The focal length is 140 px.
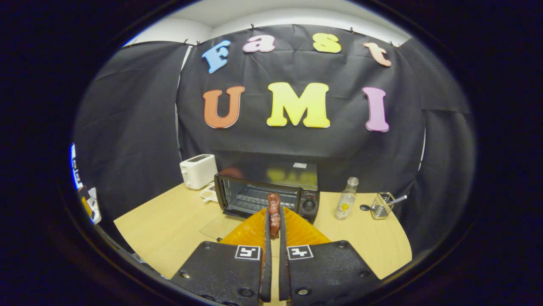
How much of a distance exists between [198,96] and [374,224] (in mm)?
1275

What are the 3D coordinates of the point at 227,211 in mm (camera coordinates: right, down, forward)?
(-171, 238, 460)

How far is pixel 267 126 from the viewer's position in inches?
30.33

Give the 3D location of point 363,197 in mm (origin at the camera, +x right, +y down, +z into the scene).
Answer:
(492, 257, 581)

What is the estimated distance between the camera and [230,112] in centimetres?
77.8

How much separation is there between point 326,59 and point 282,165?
2.526 feet

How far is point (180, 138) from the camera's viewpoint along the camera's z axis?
0.845 m

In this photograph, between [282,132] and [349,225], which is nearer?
[349,225]

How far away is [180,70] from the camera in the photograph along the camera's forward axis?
645 millimetres

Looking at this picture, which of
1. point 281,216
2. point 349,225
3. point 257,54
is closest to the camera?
point 281,216

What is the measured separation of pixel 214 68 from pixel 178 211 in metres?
1.004

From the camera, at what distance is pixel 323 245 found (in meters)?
0.062

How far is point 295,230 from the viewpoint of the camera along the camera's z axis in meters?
0.093

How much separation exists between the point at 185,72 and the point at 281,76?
727 millimetres

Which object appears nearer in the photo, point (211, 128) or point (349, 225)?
point (349, 225)

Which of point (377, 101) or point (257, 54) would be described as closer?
point (377, 101)

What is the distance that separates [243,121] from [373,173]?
2.912 feet

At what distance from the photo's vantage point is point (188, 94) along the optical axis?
2.419 ft

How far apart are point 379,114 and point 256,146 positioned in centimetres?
78.5

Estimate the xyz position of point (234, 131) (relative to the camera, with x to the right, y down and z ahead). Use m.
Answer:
(-0.237, -0.168, 0.813)

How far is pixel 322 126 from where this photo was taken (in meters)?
0.699

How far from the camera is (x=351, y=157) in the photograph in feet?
2.254

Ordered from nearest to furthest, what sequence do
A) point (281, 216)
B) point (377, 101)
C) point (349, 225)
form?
point (281, 216) → point (349, 225) → point (377, 101)
